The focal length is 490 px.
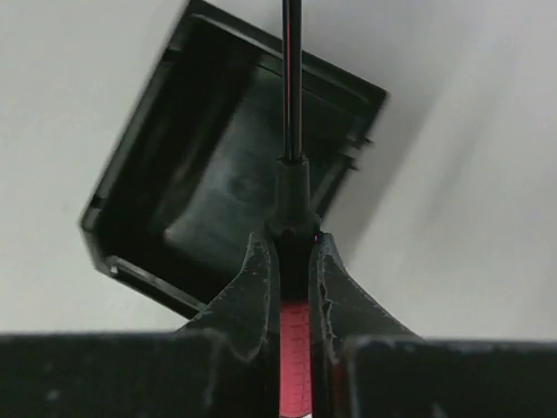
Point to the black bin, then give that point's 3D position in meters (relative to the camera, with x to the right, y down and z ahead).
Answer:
(224, 23), at (-0.030, -0.102, 0.265)

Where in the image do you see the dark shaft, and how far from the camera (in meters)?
(290, 28), 0.117 meters

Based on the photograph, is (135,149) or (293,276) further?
(135,149)

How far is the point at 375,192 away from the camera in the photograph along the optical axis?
0.33m

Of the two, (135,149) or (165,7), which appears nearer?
(135,149)

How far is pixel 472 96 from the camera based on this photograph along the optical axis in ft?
1.02

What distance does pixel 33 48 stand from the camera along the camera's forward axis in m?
0.36

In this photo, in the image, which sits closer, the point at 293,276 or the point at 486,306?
the point at 293,276

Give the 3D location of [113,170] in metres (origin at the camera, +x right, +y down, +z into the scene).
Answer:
(-0.092, -0.022, 0.279)

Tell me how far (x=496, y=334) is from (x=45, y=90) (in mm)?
362

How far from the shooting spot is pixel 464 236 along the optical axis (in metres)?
0.32

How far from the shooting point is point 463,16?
0.31 m

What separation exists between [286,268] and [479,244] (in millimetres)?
249

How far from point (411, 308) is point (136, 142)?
8.20 inches

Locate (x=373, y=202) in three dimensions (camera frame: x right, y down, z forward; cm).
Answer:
(6.5, -0.4, 32.9)

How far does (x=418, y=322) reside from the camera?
13.09 inches

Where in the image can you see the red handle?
(296,357)

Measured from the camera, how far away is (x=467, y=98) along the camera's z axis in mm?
313

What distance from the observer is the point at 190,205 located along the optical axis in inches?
13.88

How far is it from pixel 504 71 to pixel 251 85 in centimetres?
16.9
